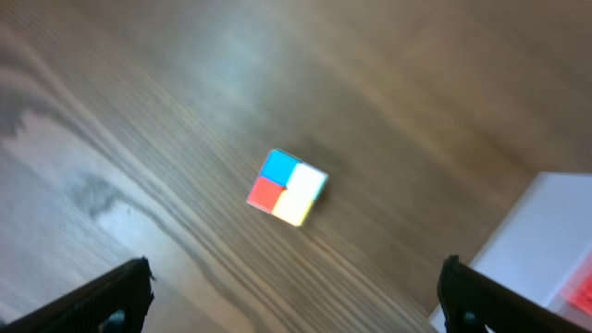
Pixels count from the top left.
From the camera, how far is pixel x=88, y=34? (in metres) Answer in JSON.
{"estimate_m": 0.310}
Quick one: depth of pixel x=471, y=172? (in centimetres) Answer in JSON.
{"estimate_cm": 30.5}
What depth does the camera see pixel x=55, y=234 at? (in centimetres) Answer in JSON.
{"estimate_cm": 31.4}
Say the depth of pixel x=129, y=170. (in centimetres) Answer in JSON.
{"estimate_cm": 31.1}
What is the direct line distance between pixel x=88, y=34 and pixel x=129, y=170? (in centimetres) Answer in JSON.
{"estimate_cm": 14.8}
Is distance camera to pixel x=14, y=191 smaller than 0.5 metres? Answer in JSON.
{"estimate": true}
